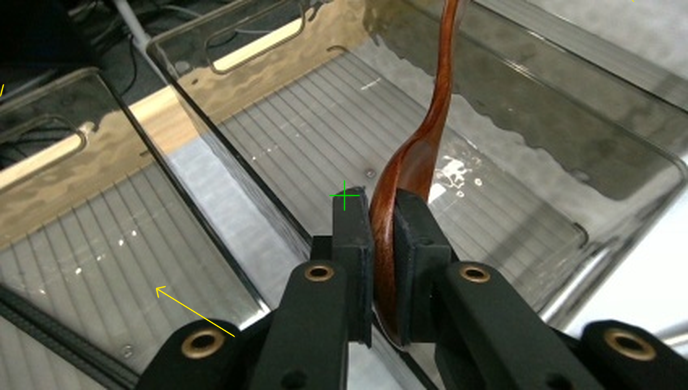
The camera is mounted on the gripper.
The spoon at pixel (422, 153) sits 5 in from the camera.
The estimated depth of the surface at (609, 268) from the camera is 8 in.
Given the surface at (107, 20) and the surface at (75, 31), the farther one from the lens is the surface at (107, 20).
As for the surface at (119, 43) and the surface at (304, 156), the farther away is the surface at (119, 43).
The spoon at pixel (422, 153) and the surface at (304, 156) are 5 in apart.
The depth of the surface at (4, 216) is 9 in.
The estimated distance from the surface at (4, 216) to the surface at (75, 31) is 44 in.
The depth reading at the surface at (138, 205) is 10 in.
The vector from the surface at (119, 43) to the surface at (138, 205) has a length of 59 in.
